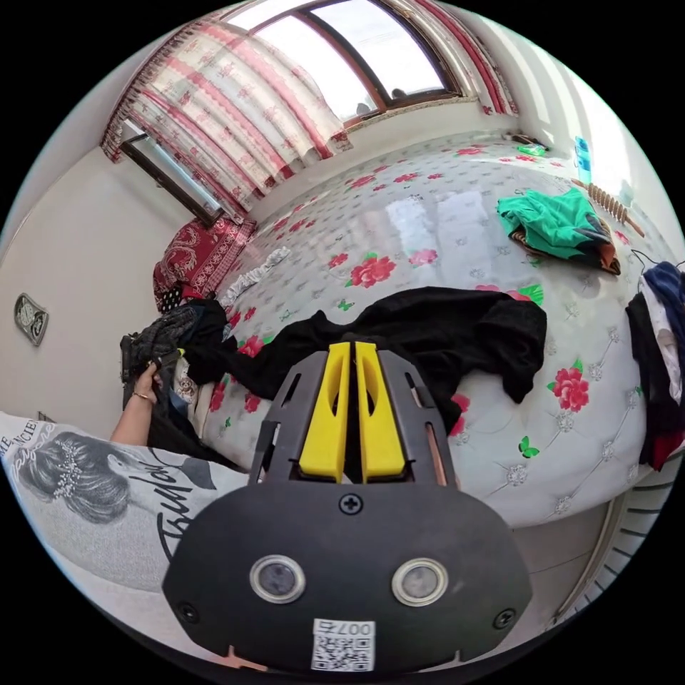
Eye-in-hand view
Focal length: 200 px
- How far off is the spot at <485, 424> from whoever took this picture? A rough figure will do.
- 26 cm or so.
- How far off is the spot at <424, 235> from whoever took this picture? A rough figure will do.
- 52 cm or so.
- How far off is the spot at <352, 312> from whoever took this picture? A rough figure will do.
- 51 cm or so.
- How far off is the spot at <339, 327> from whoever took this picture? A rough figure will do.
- 49 cm or so.
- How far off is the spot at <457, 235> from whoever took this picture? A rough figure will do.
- 46 cm or so.
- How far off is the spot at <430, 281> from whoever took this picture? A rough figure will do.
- 44 cm or so.
